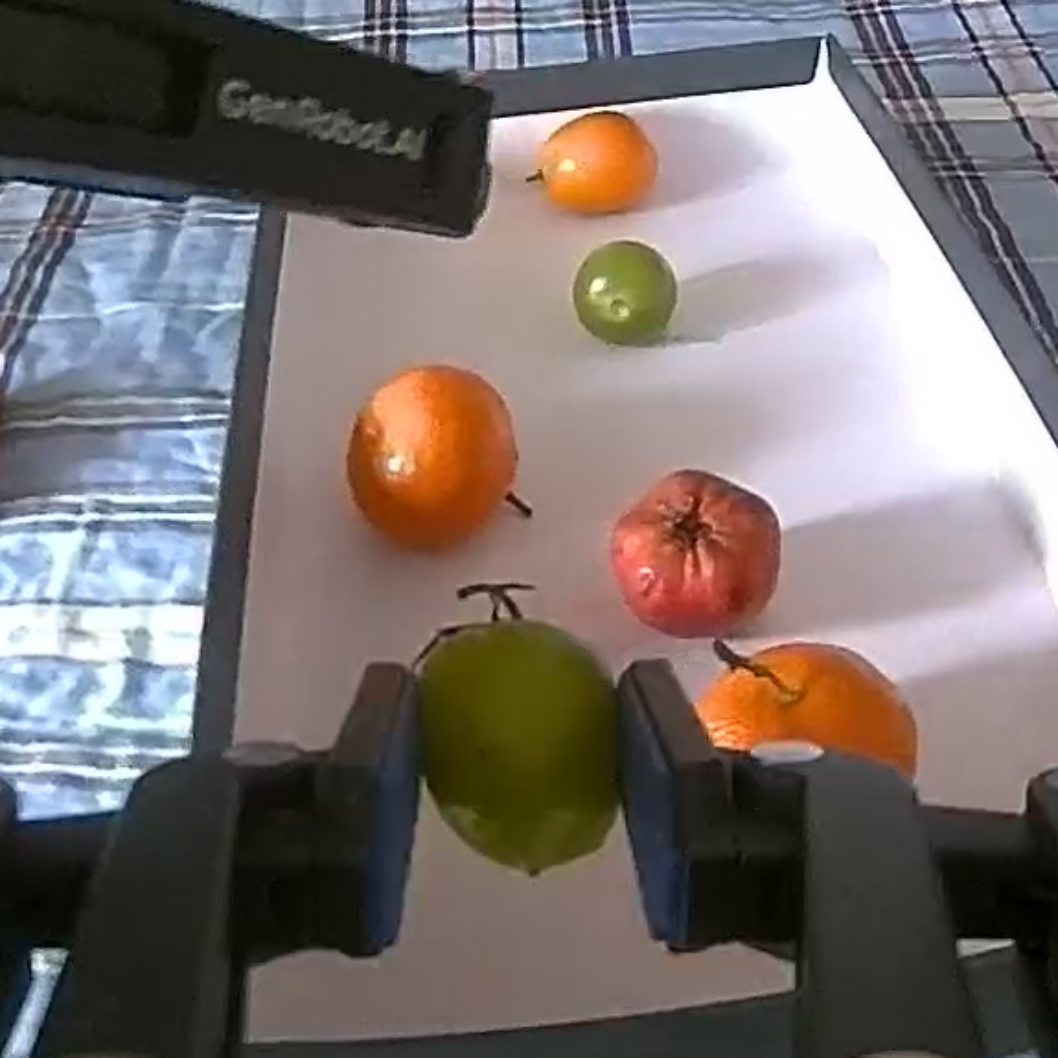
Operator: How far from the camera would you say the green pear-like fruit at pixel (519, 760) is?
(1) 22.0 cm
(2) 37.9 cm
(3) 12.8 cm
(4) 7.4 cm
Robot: (3) 12.8 cm
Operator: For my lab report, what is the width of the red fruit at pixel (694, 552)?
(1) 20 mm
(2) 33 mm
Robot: (2) 33 mm
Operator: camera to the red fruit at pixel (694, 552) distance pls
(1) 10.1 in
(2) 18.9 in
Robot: (1) 10.1 in
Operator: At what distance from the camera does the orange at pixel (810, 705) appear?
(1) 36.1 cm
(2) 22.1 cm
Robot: (2) 22.1 cm
